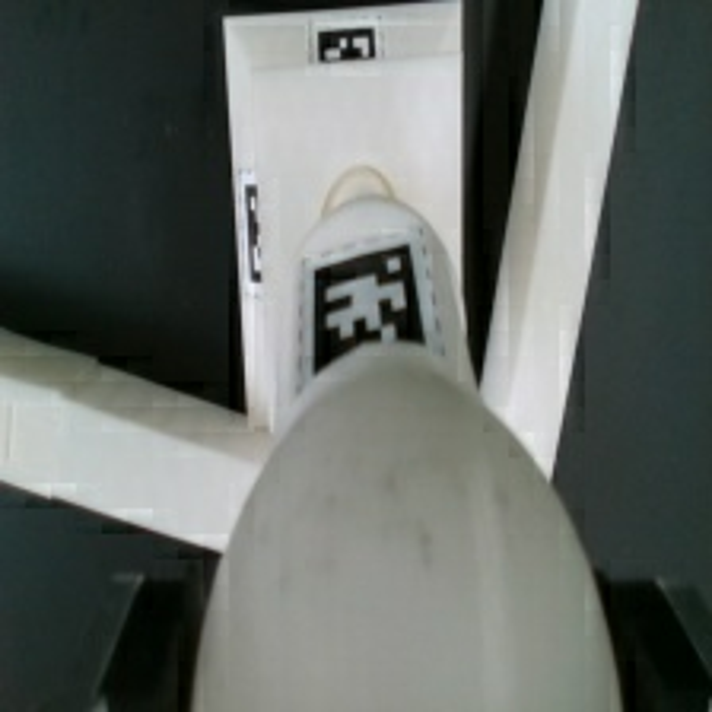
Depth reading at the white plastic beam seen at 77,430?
About 16.9 centimetres.
